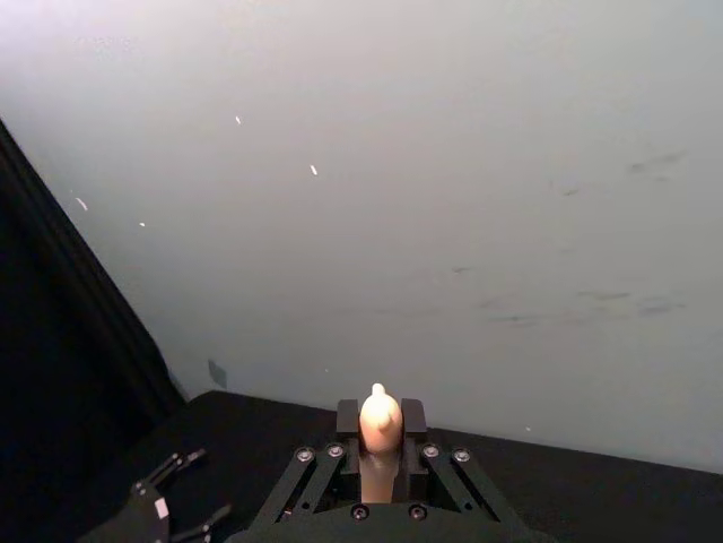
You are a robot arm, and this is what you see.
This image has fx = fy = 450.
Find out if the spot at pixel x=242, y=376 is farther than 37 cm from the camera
yep
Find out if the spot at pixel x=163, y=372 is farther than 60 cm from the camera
yep
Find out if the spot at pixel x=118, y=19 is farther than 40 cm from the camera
yep
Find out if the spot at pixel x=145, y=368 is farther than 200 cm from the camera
nope
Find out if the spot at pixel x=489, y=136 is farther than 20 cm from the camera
yep
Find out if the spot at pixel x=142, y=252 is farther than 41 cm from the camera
yep
